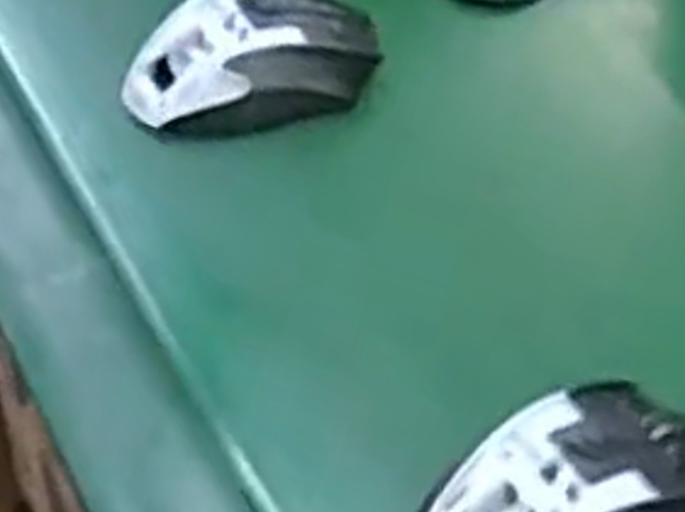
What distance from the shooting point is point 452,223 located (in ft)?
2.253

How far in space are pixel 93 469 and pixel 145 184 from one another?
0.175m

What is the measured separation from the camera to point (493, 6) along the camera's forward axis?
767mm

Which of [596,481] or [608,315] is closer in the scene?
[596,481]

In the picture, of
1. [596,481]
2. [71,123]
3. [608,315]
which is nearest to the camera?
[596,481]

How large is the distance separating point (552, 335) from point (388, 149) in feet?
0.407

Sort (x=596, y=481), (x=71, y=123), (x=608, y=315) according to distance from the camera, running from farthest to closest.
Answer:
(x=71, y=123) > (x=608, y=315) > (x=596, y=481)

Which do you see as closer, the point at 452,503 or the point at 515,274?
the point at 452,503

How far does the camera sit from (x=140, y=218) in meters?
0.674

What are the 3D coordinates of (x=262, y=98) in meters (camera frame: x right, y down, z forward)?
(-0.035, -0.069, 0.698)

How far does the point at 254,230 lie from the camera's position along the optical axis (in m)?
0.681

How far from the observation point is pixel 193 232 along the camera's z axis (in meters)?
0.675

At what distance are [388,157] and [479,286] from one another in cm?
8.1

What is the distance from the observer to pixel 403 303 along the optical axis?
25.89 inches

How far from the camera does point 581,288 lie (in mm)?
658

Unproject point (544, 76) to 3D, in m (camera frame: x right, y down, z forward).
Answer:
(0.095, -0.084, 0.734)

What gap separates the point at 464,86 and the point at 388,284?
0.118 m

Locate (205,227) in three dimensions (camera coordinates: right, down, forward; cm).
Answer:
(-5.8, -1.2, 67.7)

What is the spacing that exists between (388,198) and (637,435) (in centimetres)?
20.2

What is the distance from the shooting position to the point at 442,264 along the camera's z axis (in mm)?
674

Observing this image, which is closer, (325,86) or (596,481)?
(596,481)

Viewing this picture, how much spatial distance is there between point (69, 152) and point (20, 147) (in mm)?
21

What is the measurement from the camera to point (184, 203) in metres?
0.686
